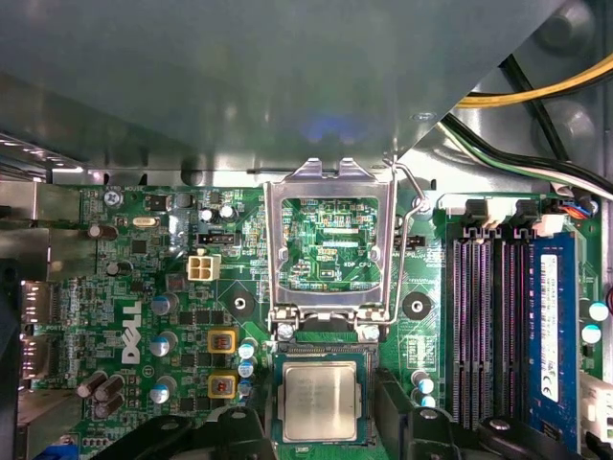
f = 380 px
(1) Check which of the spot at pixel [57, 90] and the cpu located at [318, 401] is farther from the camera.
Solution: the cpu located at [318, 401]
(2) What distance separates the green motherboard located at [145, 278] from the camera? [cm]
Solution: 16.2cm
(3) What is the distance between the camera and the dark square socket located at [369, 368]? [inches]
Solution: 6.2in
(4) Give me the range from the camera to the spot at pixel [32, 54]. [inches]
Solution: 2.7in
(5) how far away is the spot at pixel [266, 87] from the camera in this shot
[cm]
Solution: 8.1cm
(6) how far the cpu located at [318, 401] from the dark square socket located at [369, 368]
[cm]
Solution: 2.5cm
